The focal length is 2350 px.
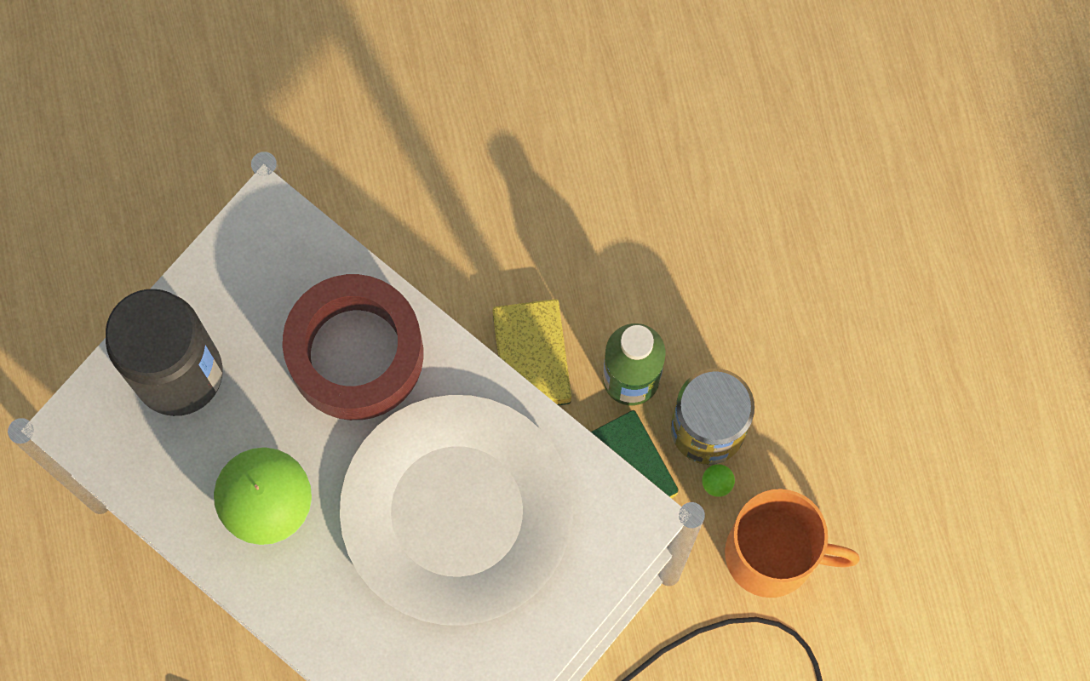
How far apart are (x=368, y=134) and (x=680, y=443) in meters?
0.454

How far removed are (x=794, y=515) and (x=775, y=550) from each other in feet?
0.130

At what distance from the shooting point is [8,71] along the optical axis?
7.914ft

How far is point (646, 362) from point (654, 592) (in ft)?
0.776

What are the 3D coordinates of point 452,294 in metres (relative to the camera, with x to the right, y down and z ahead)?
(-0.093, -0.047, 2.358)

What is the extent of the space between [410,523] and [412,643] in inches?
3.86

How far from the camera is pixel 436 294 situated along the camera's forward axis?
235.7 centimetres

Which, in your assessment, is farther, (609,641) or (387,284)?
(609,641)

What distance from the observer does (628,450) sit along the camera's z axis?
90.38 inches

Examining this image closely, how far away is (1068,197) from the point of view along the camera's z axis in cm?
238.1

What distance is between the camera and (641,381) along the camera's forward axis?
2.228m

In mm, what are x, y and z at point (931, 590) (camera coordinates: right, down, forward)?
(376, 243, 2288)

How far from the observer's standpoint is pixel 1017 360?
2.342 m

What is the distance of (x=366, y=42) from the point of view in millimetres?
2420

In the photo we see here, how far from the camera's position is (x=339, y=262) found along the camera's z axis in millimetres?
1990

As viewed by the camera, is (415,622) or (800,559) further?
(800,559)

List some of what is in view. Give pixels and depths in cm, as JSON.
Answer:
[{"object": "bottle", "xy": [633, 363], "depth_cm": 220.5}]
